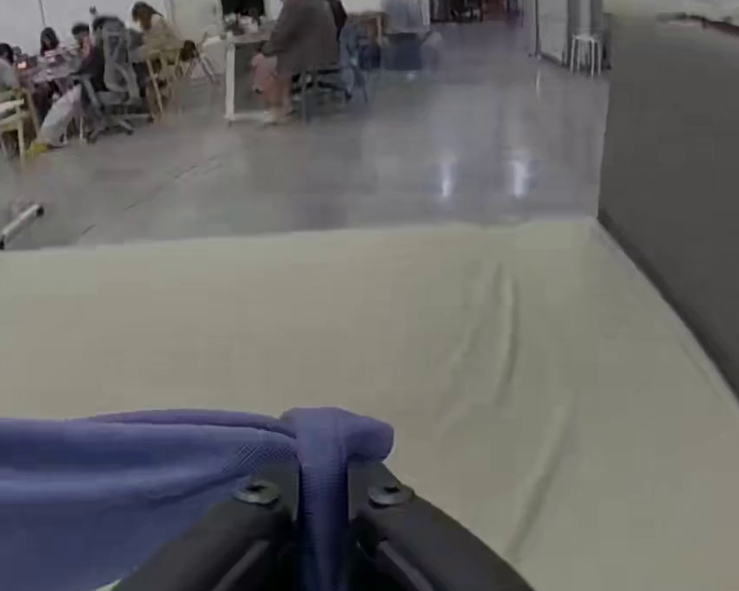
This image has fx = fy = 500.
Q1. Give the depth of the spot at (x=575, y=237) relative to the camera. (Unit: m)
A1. Around 1.11 m.

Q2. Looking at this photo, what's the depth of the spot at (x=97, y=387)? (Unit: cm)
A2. Somewhere near 77 cm.

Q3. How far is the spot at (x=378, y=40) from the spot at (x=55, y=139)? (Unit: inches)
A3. 150 in

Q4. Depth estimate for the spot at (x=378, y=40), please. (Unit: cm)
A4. Somewhere near 541 cm.

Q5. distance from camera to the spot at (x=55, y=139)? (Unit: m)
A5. It's roughly 3.93 m from the lens.

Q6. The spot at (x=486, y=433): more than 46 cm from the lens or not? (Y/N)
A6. Y

